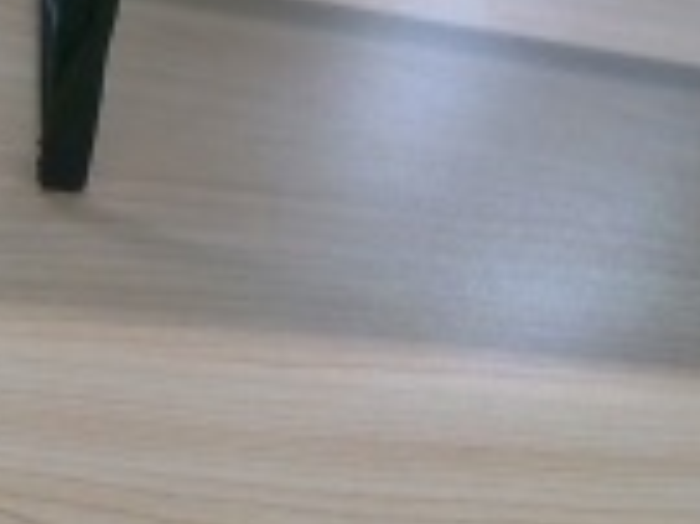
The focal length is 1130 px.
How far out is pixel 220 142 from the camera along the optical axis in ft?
1.12

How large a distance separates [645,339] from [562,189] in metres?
0.08

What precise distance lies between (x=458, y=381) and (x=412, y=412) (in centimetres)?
2.1

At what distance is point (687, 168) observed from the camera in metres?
0.43

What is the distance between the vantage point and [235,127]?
0.35 meters

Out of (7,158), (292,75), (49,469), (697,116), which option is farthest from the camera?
(697,116)

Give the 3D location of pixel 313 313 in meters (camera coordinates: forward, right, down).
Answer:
(0.281, -0.010, 0.013)

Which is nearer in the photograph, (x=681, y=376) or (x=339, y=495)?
(x=339, y=495)

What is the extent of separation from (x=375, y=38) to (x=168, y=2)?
0.08 metres

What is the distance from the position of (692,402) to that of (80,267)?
0.16 metres

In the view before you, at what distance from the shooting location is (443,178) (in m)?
0.36

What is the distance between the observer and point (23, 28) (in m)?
0.37

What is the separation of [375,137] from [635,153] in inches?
4.25

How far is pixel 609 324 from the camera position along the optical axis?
0.32 metres

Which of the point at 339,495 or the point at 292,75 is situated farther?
the point at 292,75

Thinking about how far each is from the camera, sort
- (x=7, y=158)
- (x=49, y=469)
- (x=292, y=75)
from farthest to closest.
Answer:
(x=292, y=75)
(x=7, y=158)
(x=49, y=469)

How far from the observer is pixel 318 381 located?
25.9cm

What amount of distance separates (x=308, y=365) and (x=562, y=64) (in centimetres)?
26.8

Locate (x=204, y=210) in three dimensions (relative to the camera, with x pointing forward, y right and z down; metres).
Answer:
(0.307, -0.040, -0.014)

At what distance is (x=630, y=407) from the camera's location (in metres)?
0.29

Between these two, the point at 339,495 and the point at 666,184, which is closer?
the point at 339,495

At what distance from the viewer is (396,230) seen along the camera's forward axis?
328 millimetres

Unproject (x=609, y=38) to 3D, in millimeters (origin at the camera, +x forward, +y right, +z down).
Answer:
(532, 116, -102)
